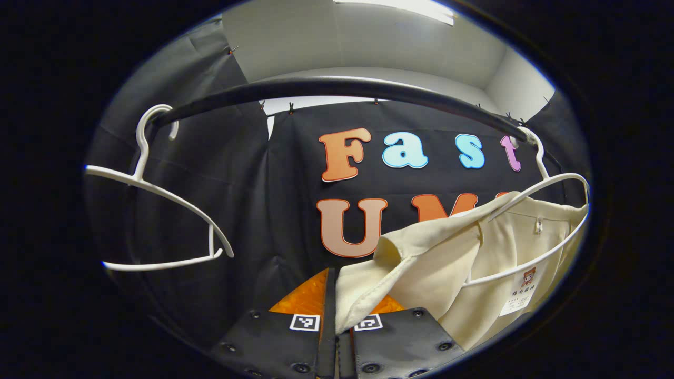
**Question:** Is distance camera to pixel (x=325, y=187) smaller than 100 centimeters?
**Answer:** yep

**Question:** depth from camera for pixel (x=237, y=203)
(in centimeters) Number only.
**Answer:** 59.3

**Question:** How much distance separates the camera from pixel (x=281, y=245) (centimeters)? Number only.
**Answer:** 74.7

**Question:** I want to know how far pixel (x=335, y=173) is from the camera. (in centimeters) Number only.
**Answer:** 79.7

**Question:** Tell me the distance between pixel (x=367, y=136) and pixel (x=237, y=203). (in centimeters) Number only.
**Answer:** 71.0

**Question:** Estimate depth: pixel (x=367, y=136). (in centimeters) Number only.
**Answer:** 81.8

